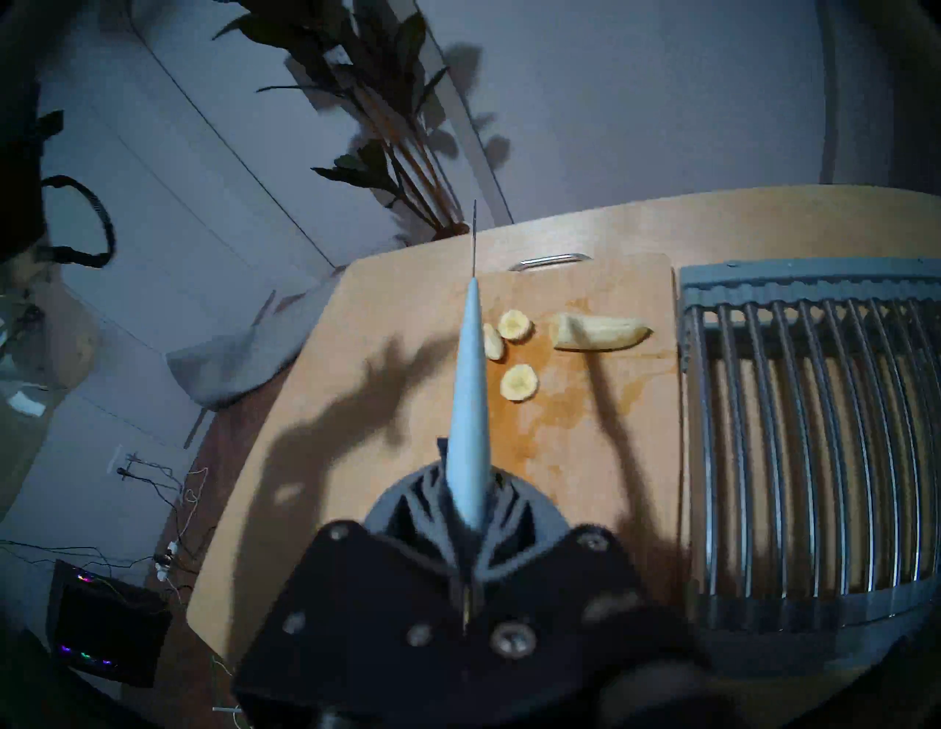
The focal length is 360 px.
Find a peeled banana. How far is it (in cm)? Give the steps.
Pixel: (579, 332)
Edge pixels: (550, 330), (645, 336)
Apparent size = √((645 − 550)² + (336 − 330)²) = 95 px
Real size ≈ 7.7 cm
Depth = focal length × real size / apparent size = 360 × 7.7 / 95 = 29.2 cm
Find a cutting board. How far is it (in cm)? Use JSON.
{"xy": [361, 411], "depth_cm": 41.4}
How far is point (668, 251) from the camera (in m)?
0.354
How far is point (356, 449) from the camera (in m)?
0.386
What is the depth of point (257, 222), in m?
1.911
